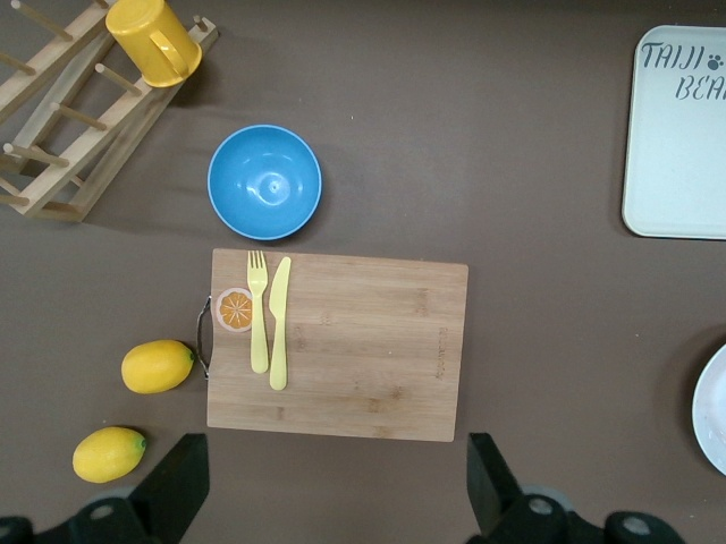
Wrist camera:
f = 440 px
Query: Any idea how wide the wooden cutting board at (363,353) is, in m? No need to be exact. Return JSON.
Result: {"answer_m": 0.32}
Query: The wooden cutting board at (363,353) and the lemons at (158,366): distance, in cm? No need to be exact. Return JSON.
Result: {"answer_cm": 25}
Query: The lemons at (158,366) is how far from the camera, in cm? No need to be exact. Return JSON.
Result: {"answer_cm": 53}
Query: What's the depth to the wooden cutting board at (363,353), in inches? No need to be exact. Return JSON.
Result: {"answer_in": 23}
